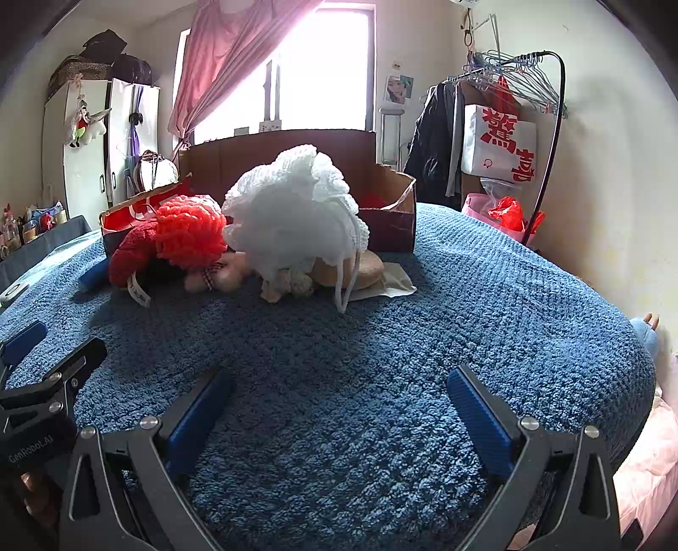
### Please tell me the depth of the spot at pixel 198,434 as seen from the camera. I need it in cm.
7.0 centimeters

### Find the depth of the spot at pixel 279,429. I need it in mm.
84 millimeters

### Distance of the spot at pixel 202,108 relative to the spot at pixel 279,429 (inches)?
94.1 inches

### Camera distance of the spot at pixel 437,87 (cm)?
92.7 centimeters

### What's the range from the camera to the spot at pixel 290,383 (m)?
0.105 meters

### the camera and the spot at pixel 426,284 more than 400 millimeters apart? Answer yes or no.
No

